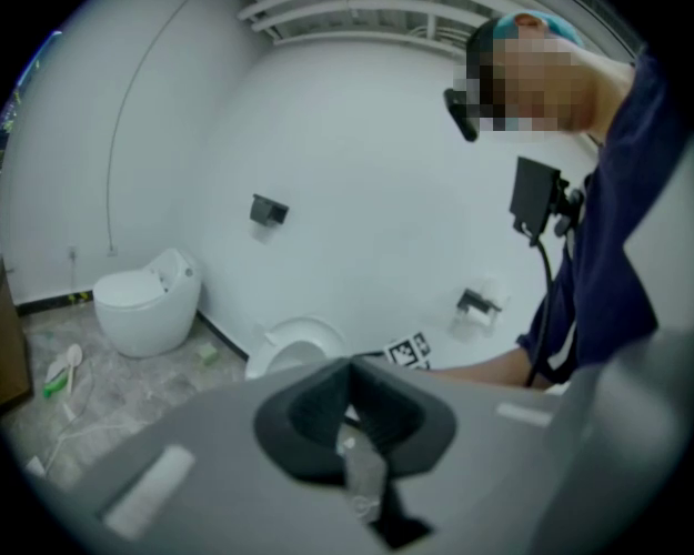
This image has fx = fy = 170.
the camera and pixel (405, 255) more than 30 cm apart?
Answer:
yes
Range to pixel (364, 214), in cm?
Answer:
73.7 cm
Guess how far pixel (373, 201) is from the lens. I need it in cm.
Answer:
71.9 cm
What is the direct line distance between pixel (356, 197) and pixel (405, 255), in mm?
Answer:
354 mm
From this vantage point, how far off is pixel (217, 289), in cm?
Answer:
103.6 cm
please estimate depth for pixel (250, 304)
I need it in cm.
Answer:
96.5 cm
